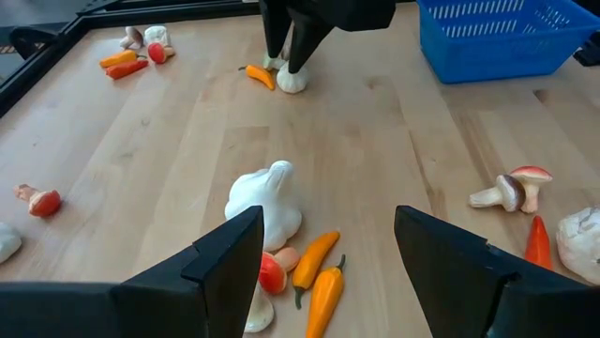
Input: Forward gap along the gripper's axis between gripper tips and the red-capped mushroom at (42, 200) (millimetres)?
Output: Around 140 mm to go.
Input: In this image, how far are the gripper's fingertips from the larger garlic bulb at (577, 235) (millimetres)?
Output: 176 mm away.
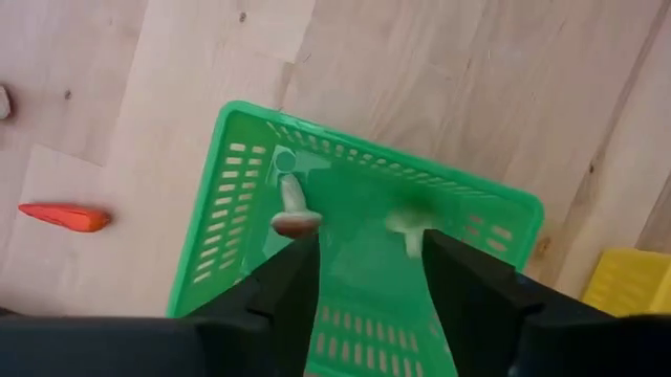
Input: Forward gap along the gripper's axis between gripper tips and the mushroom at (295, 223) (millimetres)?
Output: Around 67 mm to go.
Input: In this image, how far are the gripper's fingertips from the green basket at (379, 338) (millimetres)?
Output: 111 mm away.
